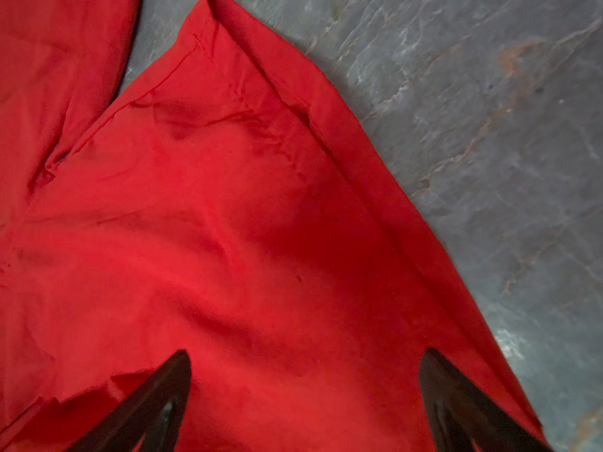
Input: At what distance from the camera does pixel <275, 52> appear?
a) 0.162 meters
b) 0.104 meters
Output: a) 0.162 meters
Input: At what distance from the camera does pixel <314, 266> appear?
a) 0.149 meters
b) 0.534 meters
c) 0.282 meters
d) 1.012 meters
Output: a) 0.149 meters
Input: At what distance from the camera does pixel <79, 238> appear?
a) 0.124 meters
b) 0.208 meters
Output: b) 0.208 meters
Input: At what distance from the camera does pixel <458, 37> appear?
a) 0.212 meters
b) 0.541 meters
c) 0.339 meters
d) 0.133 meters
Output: d) 0.133 meters
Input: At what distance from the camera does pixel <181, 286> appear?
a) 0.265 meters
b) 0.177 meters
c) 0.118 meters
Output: b) 0.177 meters
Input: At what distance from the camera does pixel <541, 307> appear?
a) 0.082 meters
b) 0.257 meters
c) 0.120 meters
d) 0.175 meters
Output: c) 0.120 meters
